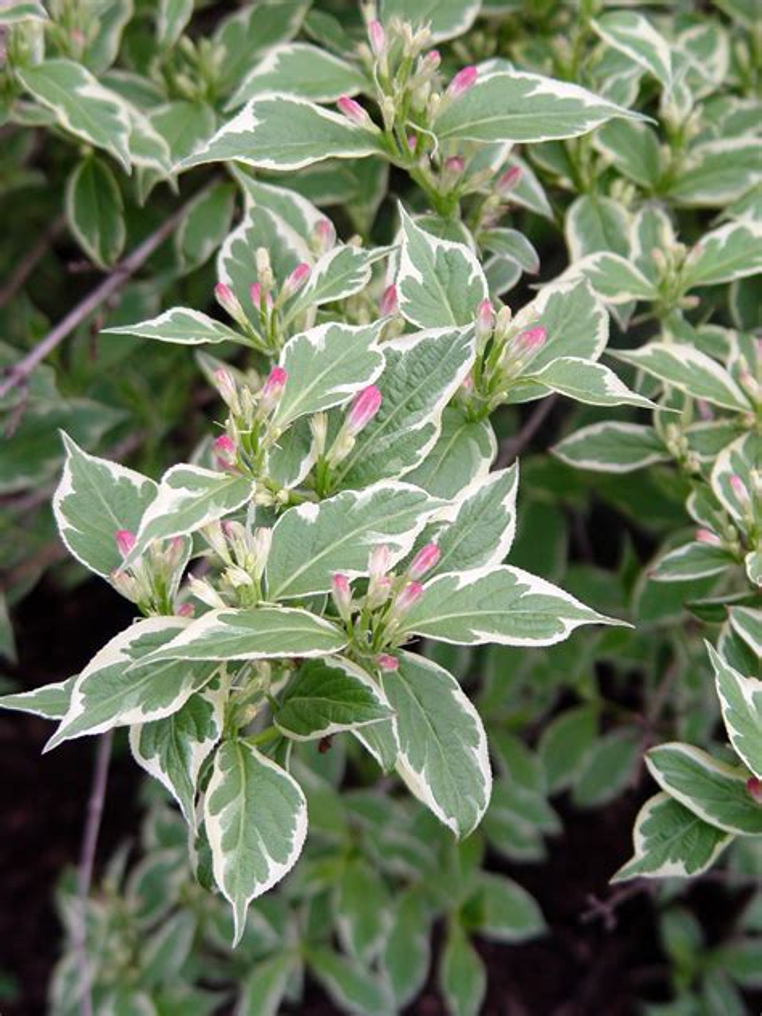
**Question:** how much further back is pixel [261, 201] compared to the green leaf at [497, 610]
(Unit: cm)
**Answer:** about 13 cm

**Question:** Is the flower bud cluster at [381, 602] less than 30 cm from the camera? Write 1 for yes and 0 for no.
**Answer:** 0

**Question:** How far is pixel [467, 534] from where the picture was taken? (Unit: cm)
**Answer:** about 63 cm

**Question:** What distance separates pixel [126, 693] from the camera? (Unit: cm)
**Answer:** about 59 cm

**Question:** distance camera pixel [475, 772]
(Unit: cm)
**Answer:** about 61 cm

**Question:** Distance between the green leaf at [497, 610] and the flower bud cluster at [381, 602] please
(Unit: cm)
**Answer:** about 4 cm

